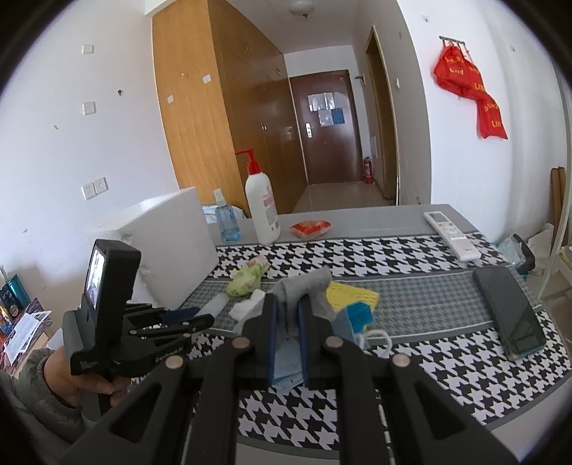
The distance from the camera to pixel (315, 116) is 3.28 m.
Pixel (366, 163) is at a depth of 3.33 m.
From pixel (363, 85) to pixel (212, 89) it is 2.63 m.
In this image, the depth of pixel (389, 190) is roughly 2.56 m.
Pixel (212, 89) has a depth from the camera of 1.19 m.
In the comparison between pixel (235, 192) and pixel (363, 85), the closer to the camera is pixel (235, 192).
